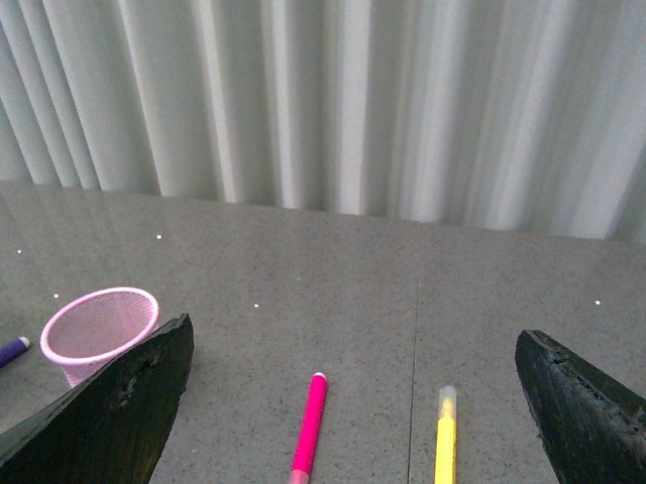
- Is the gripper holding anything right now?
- No, nothing is between its fingers.
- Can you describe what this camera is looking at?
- A dark grey, speckled surface stretches back to a pale curtain. A pink mesh cup lies on its side at the left near a dark purple pen-like stick, and a pink stick and a yellow stick lie closer to the camera. Two dark gripper fingers show at the lower left and right.
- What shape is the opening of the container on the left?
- Its opening is round, and looks oval from this angle.
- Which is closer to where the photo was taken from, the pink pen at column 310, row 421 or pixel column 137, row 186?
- The pink pen at column 310, row 421
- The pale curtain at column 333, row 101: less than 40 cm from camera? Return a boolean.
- False
